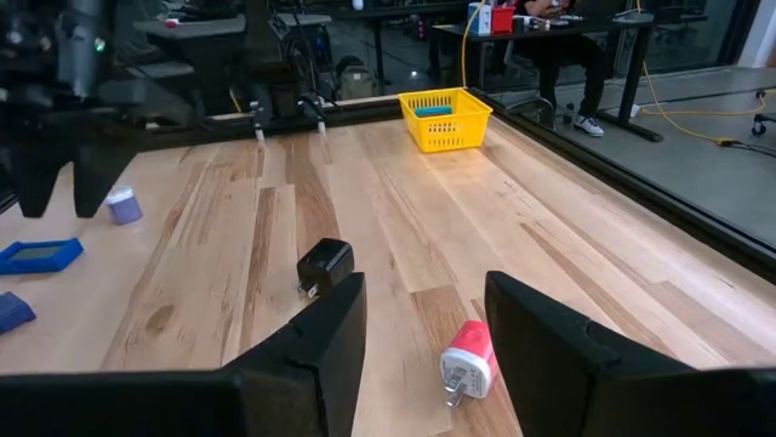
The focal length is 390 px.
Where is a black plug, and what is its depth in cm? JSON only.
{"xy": [324, 266], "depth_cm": 30.9}
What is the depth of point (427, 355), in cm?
26.7
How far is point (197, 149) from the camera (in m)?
0.69
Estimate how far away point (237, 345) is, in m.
0.29
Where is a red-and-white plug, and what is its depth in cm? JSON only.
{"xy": [467, 364], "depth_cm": 22.1}
